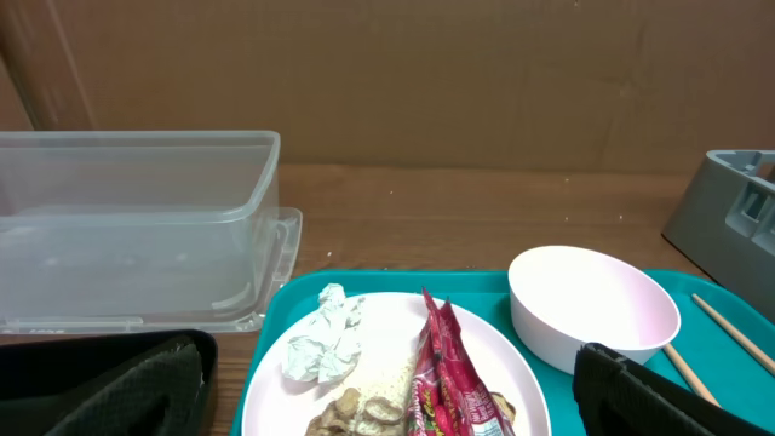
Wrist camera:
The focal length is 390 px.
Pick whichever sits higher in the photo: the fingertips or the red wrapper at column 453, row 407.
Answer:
The fingertips are higher in the photo.
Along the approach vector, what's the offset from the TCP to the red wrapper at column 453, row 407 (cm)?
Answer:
About 8.0 cm along the axis.
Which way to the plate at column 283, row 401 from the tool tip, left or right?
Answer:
Left, as far as I can tell.
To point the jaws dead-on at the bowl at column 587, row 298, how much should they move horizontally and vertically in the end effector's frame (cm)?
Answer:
The in-plane displacement from the gripper axis to the bowl at column 587, row 298 amounts to 17.5 cm right and 14.1 cm down.
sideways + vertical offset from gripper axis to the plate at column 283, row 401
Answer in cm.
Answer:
Move the gripper 6.7 cm left and 14.5 cm down.
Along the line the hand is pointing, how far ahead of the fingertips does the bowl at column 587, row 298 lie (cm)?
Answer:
Still 20.6 cm.
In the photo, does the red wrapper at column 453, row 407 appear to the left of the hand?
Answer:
no
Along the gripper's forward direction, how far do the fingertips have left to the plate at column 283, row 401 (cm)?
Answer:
Roughly 10.4 cm ahead of the tips.
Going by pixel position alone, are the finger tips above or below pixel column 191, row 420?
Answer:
In the 2D image, the finger tips are above pixel column 191, row 420.
